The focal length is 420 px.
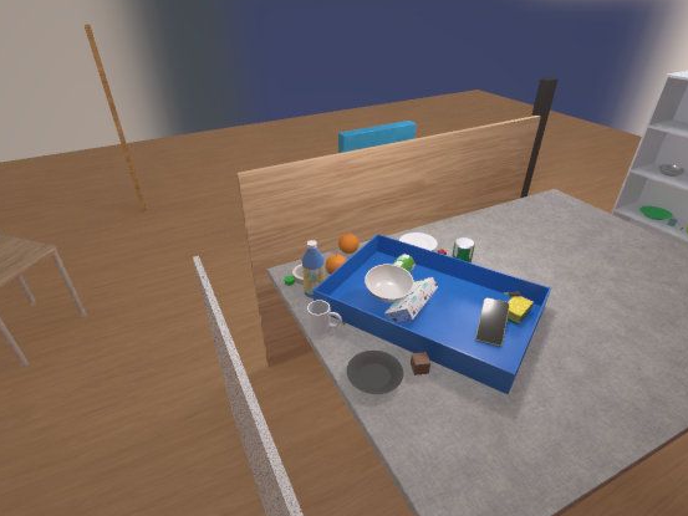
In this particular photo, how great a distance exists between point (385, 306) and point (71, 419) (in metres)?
1.503

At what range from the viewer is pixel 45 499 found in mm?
1517

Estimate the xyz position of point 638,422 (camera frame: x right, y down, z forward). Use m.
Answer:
(0.685, 0.382, 0.987)

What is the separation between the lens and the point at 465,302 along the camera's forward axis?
1.344 m

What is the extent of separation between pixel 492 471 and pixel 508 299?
0.607 metres

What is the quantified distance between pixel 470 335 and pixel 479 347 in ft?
0.166

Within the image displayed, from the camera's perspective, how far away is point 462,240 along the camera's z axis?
56.26 inches

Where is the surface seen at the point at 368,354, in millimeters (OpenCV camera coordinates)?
(69, 265, 1143)

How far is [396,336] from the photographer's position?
3.858 ft

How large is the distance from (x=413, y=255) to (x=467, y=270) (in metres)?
0.194

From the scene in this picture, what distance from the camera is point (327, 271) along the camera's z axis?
1448mm

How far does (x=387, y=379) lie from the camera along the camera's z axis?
1087 millimetres

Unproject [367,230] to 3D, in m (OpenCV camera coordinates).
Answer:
(0.108, -0.120, 1.893)

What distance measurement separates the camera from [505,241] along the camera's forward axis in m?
1.651

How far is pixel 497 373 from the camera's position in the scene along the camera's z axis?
1.039 m

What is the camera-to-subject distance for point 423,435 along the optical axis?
958mm

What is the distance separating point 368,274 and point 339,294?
130 millimetres

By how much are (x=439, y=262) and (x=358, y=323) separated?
0.404 m
